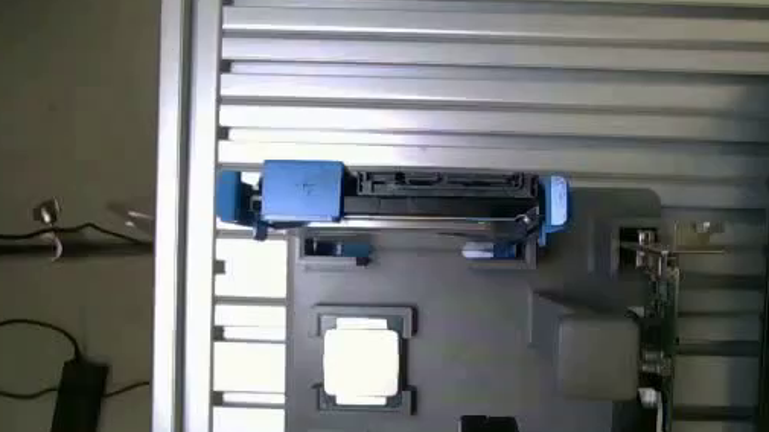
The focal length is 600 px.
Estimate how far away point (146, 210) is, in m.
1.217
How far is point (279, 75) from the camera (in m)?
0.360
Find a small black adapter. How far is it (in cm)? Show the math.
Pixel: (84, 378)
Edge pixels: (55, 407), (98, 416)
Size in the image = √((98 − 55)² + (416 − 407)²) = 44 px
Actual size ≈ 9.0 cm
Depth = focal length × actual size / size in the image = 600 × 9.0 / 44 = 122.7 cm
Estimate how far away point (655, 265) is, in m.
0.278
